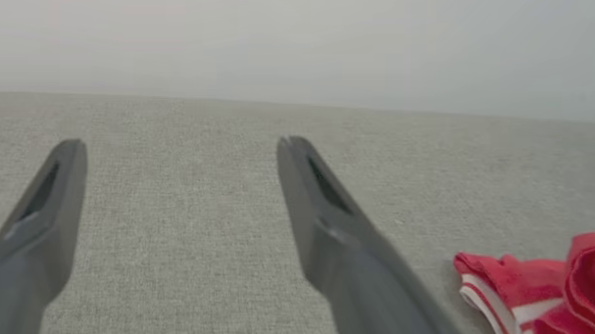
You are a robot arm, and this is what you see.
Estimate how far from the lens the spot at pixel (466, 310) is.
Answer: 282mm
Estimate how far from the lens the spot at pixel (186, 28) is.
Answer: 549mm
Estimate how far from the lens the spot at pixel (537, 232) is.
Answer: 334mm
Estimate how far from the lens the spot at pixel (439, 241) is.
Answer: 317mm
